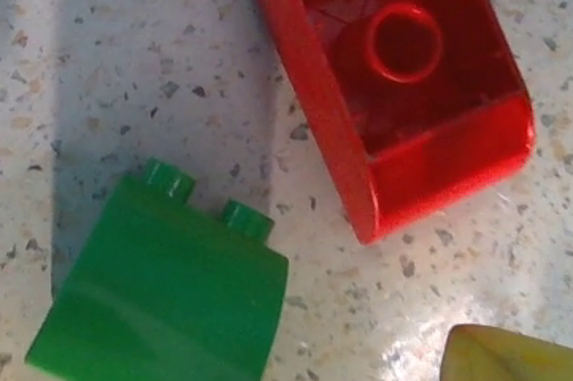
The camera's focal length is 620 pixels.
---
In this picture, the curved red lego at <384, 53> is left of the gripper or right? right
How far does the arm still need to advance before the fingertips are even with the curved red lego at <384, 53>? 3.0 cm
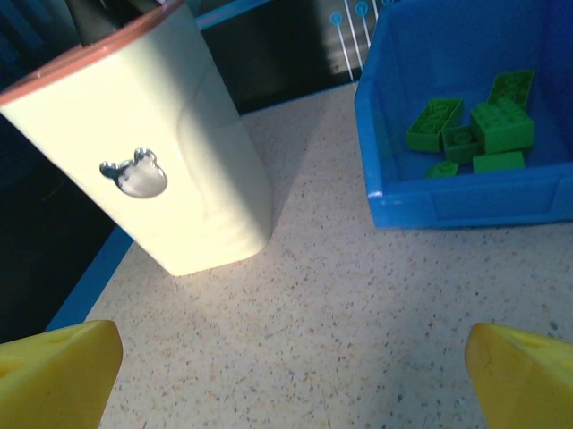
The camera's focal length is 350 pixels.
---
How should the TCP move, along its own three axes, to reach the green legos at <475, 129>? right 14.9 cm / up 0.6 cm / forward 21.7 cm
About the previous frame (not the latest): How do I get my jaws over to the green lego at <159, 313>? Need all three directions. left 0.8 cm / up 1.0 cm / back 0.1 cm
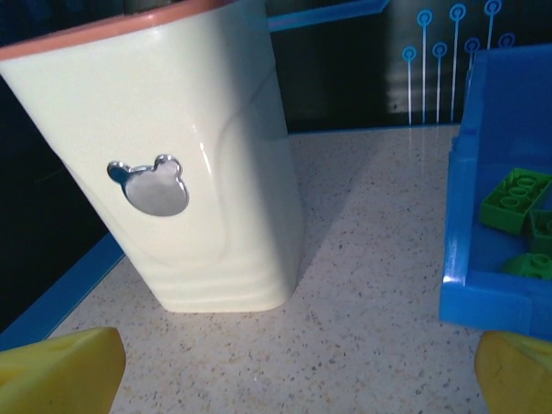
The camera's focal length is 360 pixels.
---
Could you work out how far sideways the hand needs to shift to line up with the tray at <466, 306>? right 9.1 cm
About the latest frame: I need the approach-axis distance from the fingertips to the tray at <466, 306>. 8.2 cm
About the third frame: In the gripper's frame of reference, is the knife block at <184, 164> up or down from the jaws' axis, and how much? up 1.0 cm
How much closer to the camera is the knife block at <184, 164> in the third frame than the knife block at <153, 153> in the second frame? 5.4 cm
